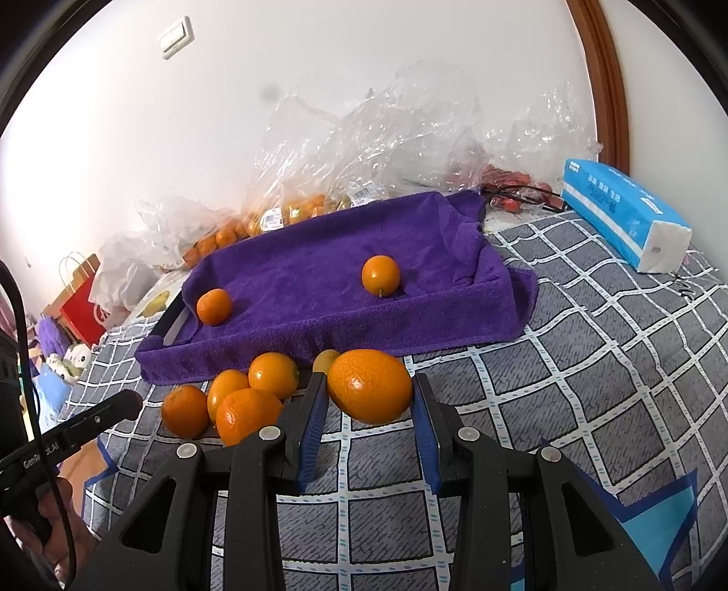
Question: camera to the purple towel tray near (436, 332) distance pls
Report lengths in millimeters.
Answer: That's 168 mm.

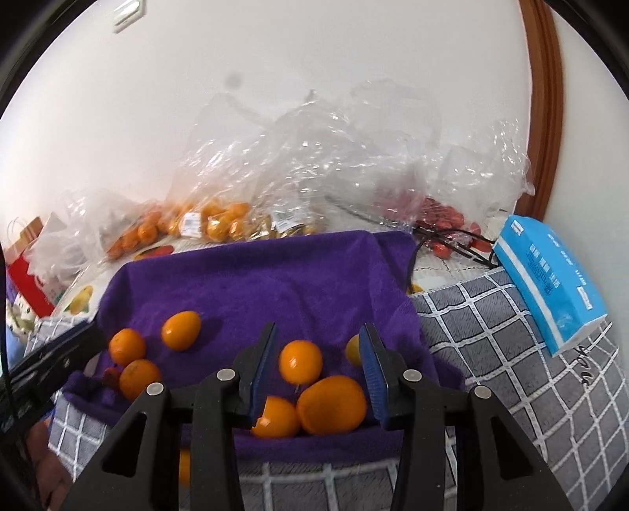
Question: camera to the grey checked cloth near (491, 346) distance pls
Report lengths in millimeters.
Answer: That's 168 mm.

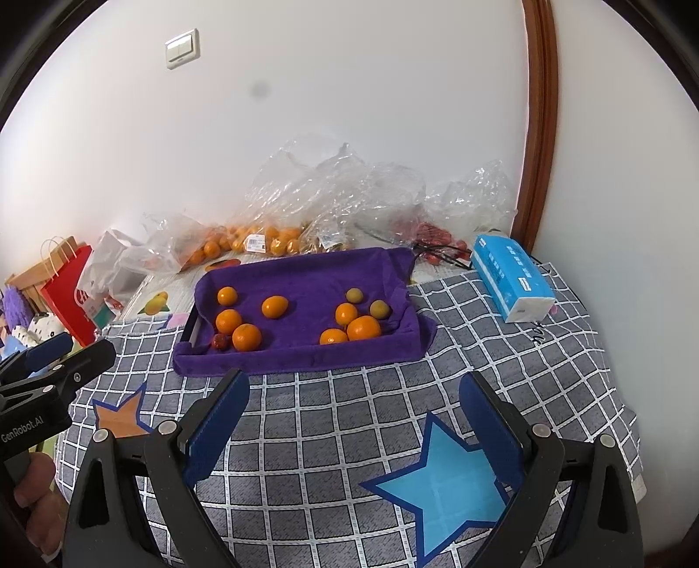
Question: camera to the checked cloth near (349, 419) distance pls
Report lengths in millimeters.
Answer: That's 273 mm.

